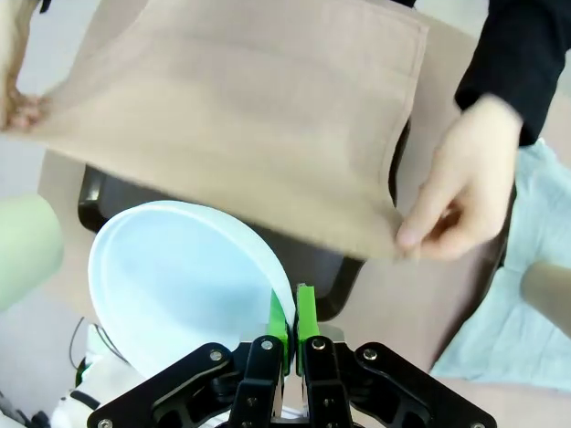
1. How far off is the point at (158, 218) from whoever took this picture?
The distance between the lens and the point at (158, 218) is 13.6cm.
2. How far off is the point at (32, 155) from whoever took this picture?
The distance between the lens and the point at (32, 155) is 138.9cm.
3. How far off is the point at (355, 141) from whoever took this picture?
The distance between the lens and the point at (355, 141) is 36.7cm.
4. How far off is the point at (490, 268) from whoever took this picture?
The distance between the lens and the point at (490, 268) is 39.2cm.
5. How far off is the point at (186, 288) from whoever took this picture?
The distance between the lens and the point at (186, 288) is 16.0cm.
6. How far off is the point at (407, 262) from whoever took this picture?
The distance between the lens and the point at (407, 262) is 40.3cm.
